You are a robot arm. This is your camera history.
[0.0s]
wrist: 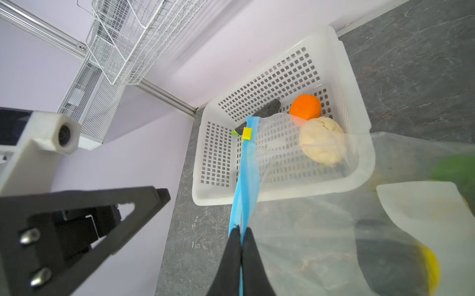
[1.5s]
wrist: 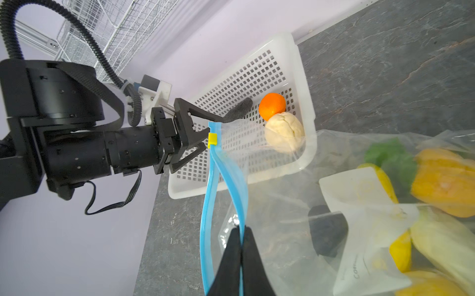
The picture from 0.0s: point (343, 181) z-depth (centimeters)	18.9
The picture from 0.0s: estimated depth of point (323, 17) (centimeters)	38.3
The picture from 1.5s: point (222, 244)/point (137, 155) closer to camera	point (137, 155)
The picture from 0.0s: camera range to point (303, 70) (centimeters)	35.0
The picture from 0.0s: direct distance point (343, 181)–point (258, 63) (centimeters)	43.6
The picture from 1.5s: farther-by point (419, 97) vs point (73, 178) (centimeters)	5.9
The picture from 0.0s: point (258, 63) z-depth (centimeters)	52.4
